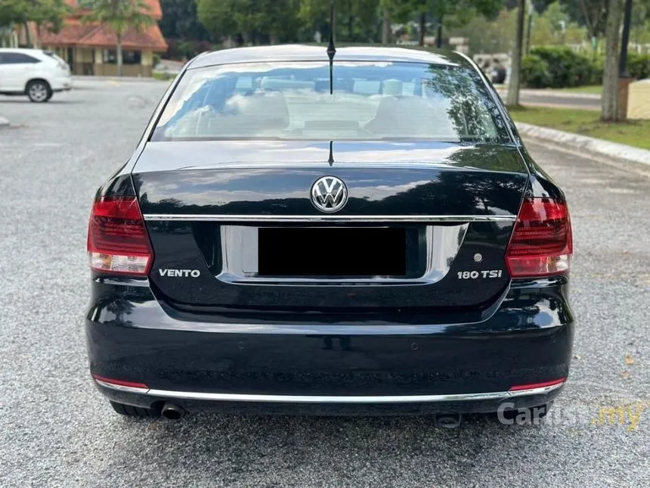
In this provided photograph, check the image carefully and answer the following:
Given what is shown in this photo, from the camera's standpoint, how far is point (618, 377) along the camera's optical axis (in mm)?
4035

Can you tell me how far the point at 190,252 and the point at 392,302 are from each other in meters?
0.72

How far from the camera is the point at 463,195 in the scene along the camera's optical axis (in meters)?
2.70

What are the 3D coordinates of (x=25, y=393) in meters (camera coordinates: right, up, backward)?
(-1.44, -0.72, -3.81)

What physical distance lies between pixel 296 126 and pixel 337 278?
95cm

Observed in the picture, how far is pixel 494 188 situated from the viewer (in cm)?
273

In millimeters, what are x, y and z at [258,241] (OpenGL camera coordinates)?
(-227, 8, -2713)

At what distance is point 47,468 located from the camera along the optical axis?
3.08m

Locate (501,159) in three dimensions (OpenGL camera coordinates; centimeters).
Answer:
(66, 32, -297)

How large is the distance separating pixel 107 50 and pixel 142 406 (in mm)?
77817

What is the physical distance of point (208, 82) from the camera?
3764 mm

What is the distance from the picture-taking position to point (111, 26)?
71250 mm

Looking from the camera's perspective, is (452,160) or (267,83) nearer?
(452,160)

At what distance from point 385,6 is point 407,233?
25941 mm

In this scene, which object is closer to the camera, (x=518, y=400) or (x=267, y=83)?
(x=518, y=400)

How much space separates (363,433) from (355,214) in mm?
1194

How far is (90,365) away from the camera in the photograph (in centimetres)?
291

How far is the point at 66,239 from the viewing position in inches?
276

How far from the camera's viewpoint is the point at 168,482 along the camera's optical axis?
9.81ft

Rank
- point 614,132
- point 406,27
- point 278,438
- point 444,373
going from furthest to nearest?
point 406,27 → point 614,132 → point 278,438 → point 444,373

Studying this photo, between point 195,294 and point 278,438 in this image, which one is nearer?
point 195,294

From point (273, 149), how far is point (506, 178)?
866 millimetres

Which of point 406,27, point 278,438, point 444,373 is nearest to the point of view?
point 444,373
